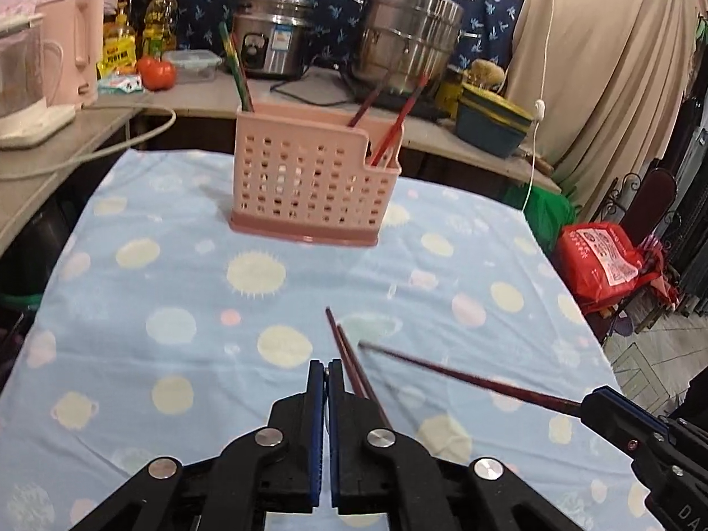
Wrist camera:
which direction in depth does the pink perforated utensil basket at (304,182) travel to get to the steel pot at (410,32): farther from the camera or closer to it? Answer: Farther
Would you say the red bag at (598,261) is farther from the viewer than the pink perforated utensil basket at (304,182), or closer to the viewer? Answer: Farther
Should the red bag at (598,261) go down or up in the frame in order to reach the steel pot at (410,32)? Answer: Up
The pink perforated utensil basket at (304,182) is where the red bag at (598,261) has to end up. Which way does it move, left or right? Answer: Left
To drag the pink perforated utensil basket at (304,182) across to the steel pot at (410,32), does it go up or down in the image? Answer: Up
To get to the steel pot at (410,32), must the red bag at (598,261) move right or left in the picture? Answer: Left
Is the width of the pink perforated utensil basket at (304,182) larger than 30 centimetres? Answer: No
